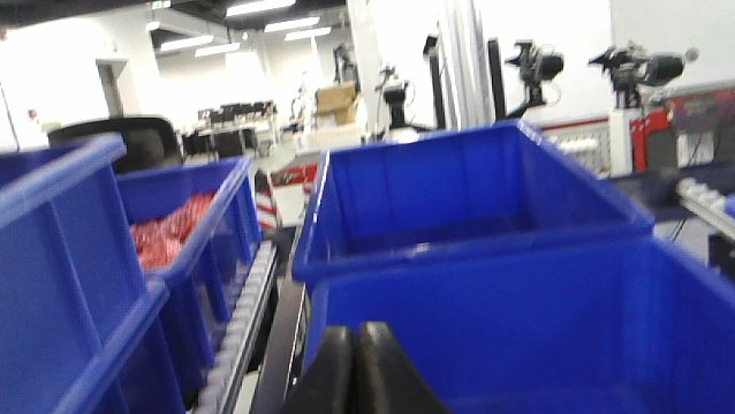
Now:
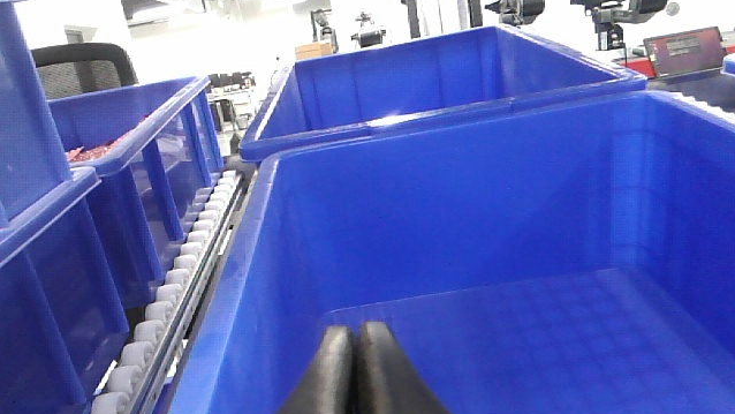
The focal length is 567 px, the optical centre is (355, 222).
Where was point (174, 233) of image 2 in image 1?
[221, 315]
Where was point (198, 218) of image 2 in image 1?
[240, 295]
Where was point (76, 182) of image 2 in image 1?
[151, 299]
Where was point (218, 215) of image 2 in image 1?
[257, 291]
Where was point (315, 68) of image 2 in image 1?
[349, 155]
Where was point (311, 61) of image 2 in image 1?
[345, 152]
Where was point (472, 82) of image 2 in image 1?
[495, 170]
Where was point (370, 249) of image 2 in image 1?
hidden
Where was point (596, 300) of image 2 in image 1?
out of view
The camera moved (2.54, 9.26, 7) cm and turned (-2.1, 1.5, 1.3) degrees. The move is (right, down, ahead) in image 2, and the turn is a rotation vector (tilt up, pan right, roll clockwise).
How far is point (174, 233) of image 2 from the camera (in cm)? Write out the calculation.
Same point in image 1: (221, 315)
Lens distortion: small
With the camera's turn undone = (221, 315) rotated by (2.1, -1.5, -1.3) degrees = (208, 297)
Disparity in y = 297 - 233 = 64 px
Pixels from centre = 297 - 222 = 75 px
Depth = (focal length * move down - pixels from centre * move ahead) / disparity = (567 * 9.26 - 75 * 7) / 64 = (5250.42 - 525) / 64 = 4725.42 / 64 = 73.8 cm
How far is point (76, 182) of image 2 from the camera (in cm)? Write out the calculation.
Same point in image 1: (151, 299)
Lens distortion: small
With the camera's turn undone = (151, 299) rotated by (2.1, -1.5, -1.3) degrees = (137, 283)
Disparity in y = 283 - 182 = 101 px
Pixels from centre = 283 - 222 = 61 px
Depth = (focal length * move down - pixels from centre * move ahead) / disparity = (567 * 9.26 - 61 * 7) / 101 = (5250.42 - 427) / 101 = 4823.42 / 101 = 47.8 cm
